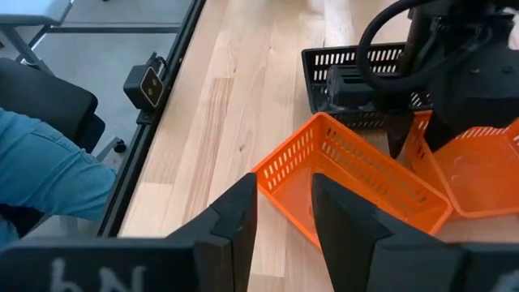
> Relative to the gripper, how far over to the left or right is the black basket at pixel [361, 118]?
Right 109 mm
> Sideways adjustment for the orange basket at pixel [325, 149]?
Right 70 mm
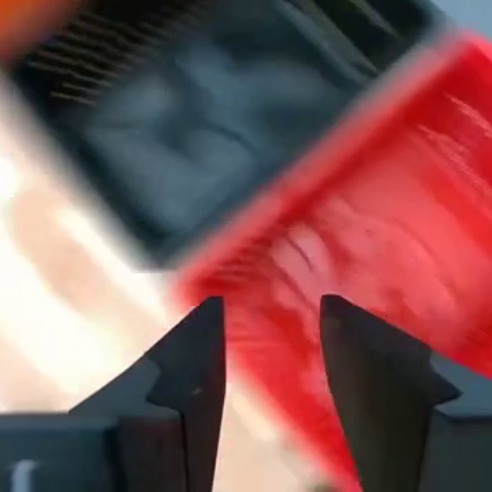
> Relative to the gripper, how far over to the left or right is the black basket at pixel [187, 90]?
Left 47 mm
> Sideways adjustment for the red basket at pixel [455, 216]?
Right 172 mm
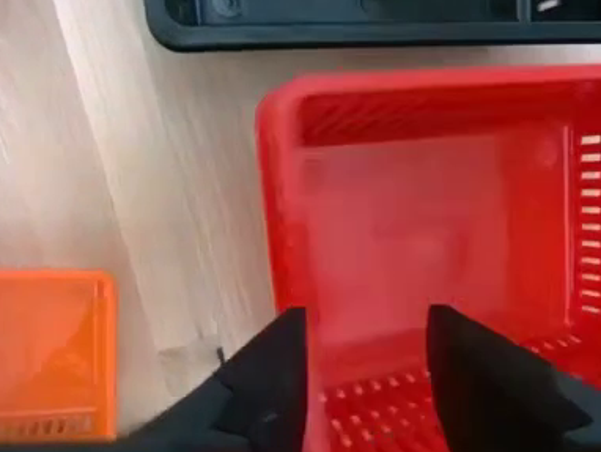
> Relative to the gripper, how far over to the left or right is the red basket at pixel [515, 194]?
Right 113 mm
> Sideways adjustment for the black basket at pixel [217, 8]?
Left 67 mm
